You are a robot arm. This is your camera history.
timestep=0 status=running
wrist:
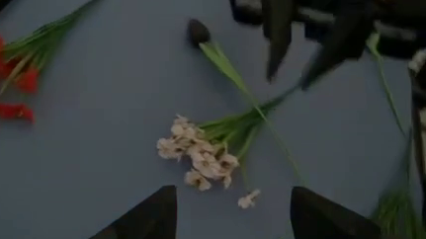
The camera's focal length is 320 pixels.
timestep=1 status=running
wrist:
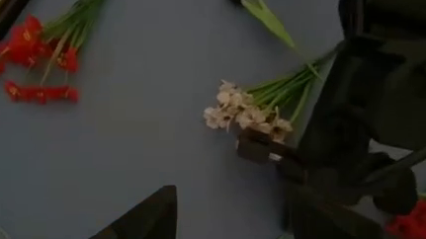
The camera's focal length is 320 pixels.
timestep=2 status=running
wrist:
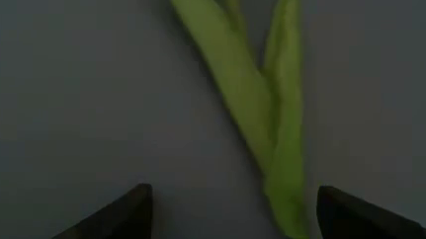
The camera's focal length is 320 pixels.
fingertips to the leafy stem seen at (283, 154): 2.3 cm
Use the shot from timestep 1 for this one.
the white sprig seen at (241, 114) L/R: right
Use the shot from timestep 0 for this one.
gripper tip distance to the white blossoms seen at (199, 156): 29.6 cm
